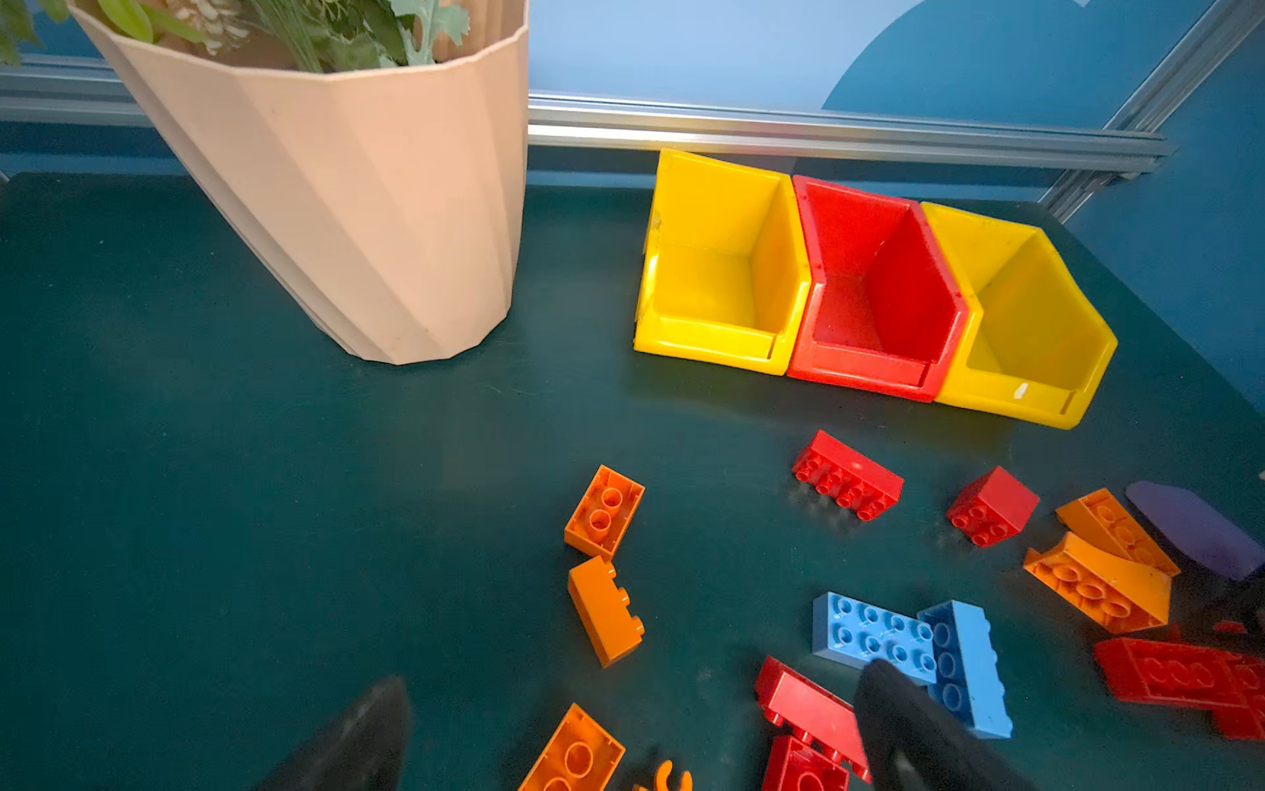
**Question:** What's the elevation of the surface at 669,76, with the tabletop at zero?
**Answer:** 99 mm

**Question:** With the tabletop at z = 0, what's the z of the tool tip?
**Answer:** 166 mm

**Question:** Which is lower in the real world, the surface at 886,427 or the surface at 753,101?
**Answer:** the surface at 886,427

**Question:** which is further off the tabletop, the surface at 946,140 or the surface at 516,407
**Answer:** the surface at 946,140

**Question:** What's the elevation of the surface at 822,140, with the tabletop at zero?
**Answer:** 74 mm

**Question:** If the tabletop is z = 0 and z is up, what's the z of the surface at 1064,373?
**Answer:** 51 mm

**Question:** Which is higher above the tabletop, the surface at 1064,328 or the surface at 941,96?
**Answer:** the surface at 941,96

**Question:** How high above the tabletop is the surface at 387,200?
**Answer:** 133 mm

